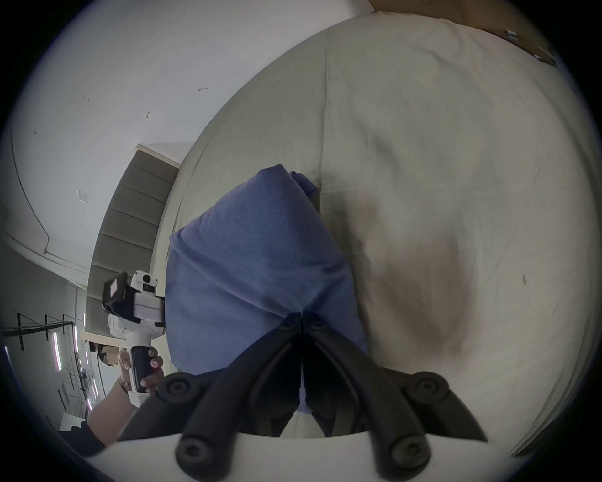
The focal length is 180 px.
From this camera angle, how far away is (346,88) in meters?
0.156

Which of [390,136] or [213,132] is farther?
[213,132]

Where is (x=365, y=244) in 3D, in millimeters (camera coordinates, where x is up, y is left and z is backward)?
(-2, -39, -103)

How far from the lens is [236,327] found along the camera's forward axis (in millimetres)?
127

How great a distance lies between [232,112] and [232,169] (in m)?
0.388

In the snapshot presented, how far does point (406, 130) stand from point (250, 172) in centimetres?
18.4

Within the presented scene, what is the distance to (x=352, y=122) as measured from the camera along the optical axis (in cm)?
13.5

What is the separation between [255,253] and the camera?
0.112m

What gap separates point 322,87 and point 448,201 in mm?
227

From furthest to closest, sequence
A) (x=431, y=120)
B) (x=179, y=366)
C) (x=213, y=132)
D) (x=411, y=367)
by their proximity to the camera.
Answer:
1. (x=213, y=132)
2. (x=179, y=366)
3. (x=431, y=120)
4. (x=411, y=367)

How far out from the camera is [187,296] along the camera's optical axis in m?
0.156

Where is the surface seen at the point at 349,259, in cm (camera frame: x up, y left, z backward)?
(-1.1, -3.0, -10.8)

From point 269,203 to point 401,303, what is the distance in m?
0.091

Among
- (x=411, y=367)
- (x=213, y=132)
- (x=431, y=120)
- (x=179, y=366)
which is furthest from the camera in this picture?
(x=213, y=132)

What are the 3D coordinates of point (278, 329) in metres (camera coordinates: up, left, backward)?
(-0.046, 0.012, -0.086)

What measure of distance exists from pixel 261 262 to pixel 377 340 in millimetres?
85

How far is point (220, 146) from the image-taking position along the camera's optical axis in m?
0.362

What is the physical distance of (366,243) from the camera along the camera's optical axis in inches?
4.02

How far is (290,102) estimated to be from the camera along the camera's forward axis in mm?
220

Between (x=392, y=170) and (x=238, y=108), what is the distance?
0.544 m

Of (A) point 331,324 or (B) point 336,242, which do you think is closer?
(A) point 331,324

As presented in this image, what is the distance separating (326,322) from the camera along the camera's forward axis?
96mm

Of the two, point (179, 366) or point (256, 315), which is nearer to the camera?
point (256, 315)
